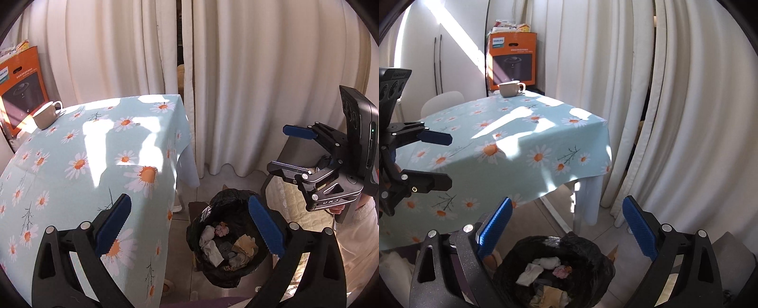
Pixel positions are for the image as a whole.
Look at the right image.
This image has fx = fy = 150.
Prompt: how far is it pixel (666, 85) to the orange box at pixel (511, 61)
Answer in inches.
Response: roughly 45.9 in

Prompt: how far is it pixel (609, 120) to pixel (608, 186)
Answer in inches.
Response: roughly 16.7 in

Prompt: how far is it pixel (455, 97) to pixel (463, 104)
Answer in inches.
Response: roughly 17.4 in

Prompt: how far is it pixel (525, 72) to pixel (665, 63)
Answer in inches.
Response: roughly 44.4 in

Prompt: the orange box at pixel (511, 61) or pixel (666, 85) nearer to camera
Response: Looks like pixel (666, 85).

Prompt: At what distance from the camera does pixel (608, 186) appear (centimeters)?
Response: I'd say 89.6 cm.

